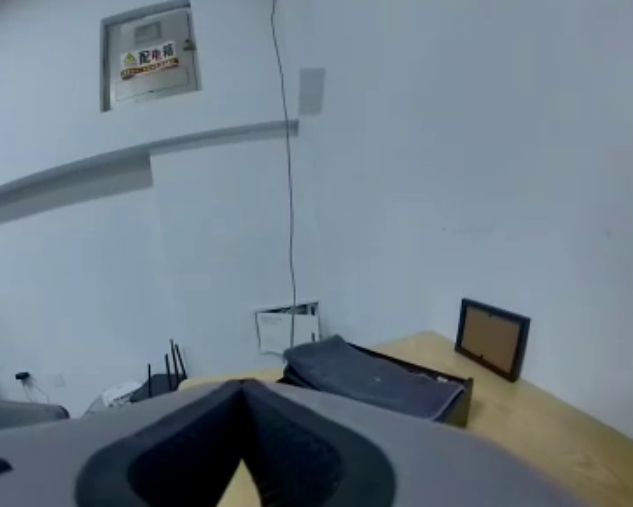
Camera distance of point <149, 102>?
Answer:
87.1 centimetres.
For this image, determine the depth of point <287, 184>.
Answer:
112.0 centimetres.
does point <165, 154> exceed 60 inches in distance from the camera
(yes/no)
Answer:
No.
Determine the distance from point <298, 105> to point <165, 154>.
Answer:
60.3 centimetres.
